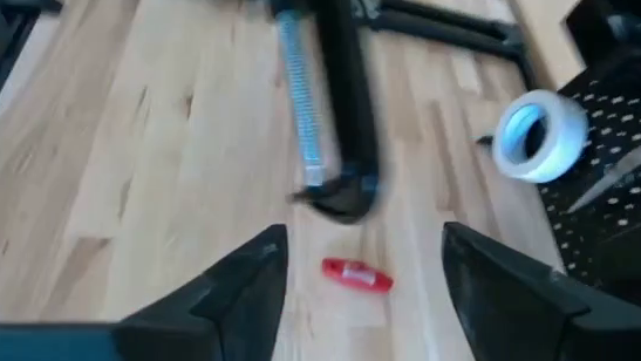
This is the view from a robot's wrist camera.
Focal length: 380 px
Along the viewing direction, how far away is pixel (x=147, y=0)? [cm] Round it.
51 centimetres
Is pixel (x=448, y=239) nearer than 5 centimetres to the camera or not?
No
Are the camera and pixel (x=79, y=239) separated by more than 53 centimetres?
No
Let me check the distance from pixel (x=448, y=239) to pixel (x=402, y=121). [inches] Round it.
18 inches
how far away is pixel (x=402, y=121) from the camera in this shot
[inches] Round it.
21 inches
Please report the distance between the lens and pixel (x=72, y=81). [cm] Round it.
42 centimetres
